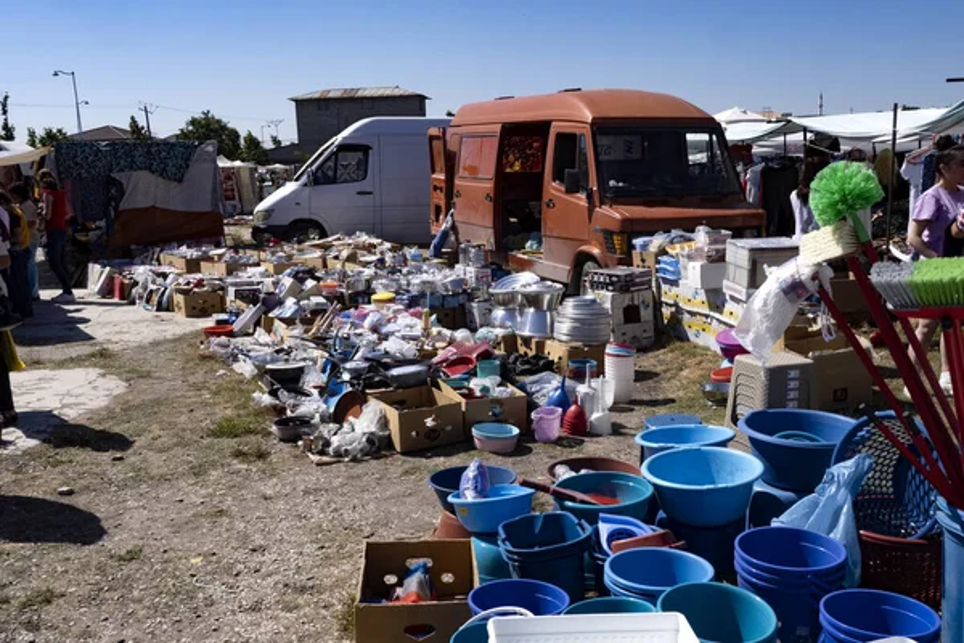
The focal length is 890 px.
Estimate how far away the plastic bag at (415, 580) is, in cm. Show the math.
Edges: (414, 559), (414, 602)
Actual size ≈ 18.2 cm
Size in pixels = 602 − 559 = 43 px
Distance = focal length × actual size ÷ size in pixels = 890 × 18.2 ÷ 43 = 376.7 cm
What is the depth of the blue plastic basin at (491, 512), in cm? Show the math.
Edges: (452, 506), (534, 492)
Actual size ≈ 35.8 cm
Size in pixels = √((534 − 452)² + (506 − 492)²) = 83 px
Distance = focal length × actual size ÷ size in pixels = 890 × 35.8 ÷ 83 = 383.9 cm
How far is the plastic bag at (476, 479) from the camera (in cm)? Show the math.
Edges: (475, 459), (475, 498)
Actual size ≈ 17.8 cm
Size in pixels = 498 − 459 = 39 px
Distance = focal length × actual size ÷ size in pixels = 890 × 17.8 ÷ 39 = 406.2 cm
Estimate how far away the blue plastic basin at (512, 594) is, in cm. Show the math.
Edges: (467, 597), (570, 598)
Actual size ≈ 36.6 cm
Size in pixels = √((570 − 467)² + (598 − 597)²) = 103 px
Distance = focal length × actual size ÷ size in pixels = 890 × 36.6 ÷ 103 = 316.3 cm
